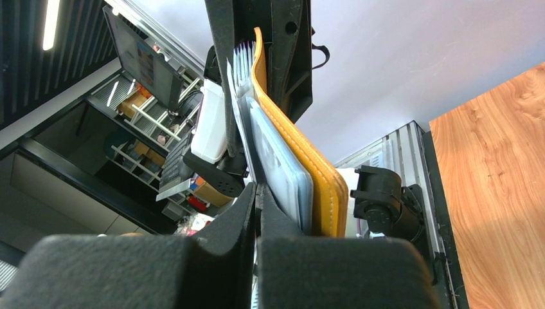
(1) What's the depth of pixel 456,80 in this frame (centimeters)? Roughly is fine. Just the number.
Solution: 59
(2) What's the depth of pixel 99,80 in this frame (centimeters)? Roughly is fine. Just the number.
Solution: 430
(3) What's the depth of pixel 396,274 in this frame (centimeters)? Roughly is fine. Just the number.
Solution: 3
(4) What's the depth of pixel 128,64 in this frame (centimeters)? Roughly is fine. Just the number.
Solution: 74
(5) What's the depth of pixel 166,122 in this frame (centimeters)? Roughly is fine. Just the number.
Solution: 448
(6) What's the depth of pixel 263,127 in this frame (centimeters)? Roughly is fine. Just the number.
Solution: 11
